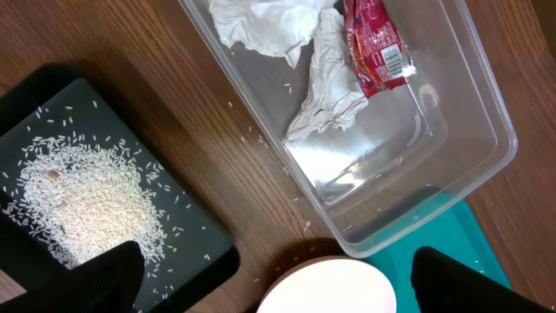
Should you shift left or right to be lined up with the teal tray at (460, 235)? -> Hmm, right.
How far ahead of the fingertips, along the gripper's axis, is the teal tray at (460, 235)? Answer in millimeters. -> Roughly 226 mm ahead of the tips.
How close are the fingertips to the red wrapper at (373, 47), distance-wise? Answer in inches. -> I estimate 9.9 in.
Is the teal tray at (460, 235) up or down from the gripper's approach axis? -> Shift down.
